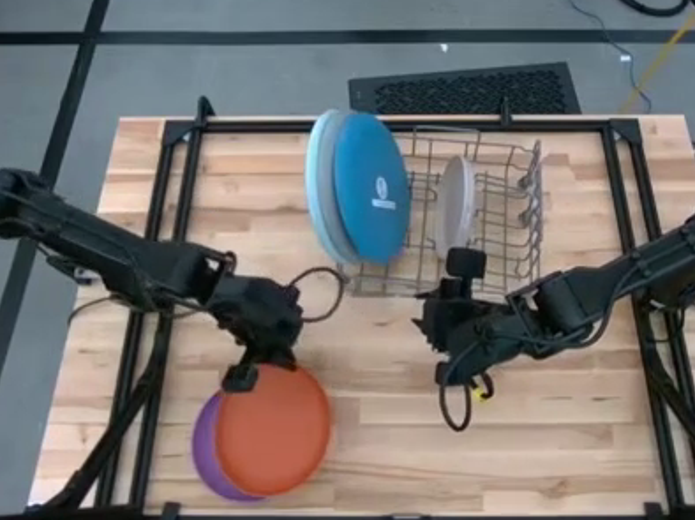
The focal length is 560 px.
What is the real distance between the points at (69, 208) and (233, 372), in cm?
30.6
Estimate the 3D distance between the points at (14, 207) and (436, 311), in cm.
55.5
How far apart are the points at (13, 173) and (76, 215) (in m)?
0.12
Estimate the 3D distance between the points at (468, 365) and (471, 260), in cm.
16.5
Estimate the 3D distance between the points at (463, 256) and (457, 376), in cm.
15.7
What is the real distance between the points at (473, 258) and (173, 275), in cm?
39.2
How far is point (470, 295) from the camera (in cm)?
76.1
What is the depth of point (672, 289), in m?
0.88
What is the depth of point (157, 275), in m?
0.71
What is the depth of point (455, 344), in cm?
63.9
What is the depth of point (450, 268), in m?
0.75
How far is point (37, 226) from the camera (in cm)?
67.5
